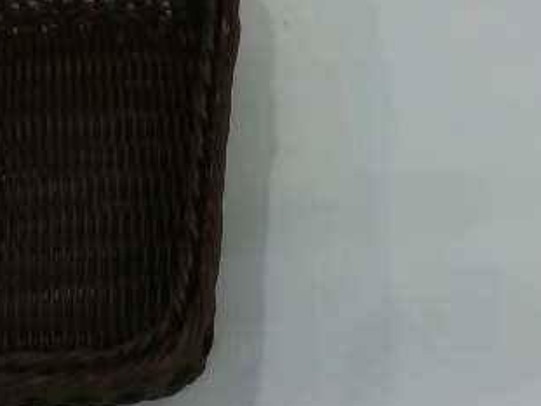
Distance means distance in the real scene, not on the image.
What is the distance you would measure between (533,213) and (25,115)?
29.0 cm

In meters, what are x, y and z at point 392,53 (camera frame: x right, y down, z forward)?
(0.071, -0.087, 0.613)

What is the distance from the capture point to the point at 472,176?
564 mm

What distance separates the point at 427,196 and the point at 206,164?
14.2cm

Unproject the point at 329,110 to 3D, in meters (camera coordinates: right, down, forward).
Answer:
(0.033, -0.052, 0.597)

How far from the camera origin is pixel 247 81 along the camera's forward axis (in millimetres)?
614

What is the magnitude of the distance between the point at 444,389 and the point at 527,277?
0.244ft

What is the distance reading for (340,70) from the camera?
611 millimetres

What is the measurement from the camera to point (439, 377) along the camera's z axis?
1.666ft

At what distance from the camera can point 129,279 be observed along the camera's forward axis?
551 mm

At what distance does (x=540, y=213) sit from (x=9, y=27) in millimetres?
333

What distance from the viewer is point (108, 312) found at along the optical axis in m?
0.543

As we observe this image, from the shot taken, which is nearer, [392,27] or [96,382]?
[96,382]

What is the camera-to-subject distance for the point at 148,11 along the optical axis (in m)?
0.644

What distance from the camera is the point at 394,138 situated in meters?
0.582

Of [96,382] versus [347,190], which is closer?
[96,382]
